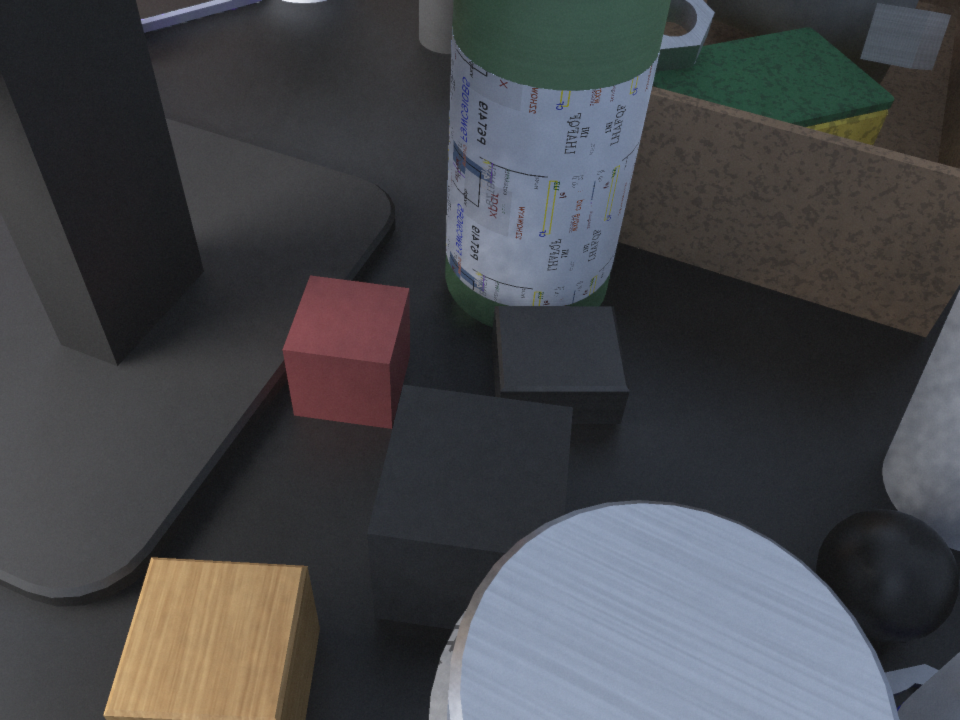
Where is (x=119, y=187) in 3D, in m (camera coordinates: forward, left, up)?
(0.294, 0.118, 0.057)

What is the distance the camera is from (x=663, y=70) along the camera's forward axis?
413mm

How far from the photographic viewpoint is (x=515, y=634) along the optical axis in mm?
162

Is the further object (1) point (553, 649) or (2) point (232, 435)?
(2) point (232, 435)

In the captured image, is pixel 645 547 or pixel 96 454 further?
pixel 96 454

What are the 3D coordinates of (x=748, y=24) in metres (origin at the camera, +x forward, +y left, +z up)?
(0.476, -0.143, 0.179)

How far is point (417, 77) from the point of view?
18.74 inches

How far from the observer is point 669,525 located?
17.8 centimetres

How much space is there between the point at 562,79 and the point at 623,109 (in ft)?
0.089

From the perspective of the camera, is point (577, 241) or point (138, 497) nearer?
point (138, 497)

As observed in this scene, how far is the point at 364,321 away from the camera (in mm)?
309

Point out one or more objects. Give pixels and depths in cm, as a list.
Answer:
- cube (460, 497): 24.7 cm

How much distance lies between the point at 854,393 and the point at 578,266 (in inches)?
4.69

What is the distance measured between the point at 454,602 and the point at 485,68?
16.3 centimetres

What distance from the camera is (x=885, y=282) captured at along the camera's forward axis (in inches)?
14.10

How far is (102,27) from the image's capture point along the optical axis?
26.3cm

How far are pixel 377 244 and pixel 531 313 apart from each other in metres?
0.081

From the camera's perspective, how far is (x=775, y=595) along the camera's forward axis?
16.9 centimetres
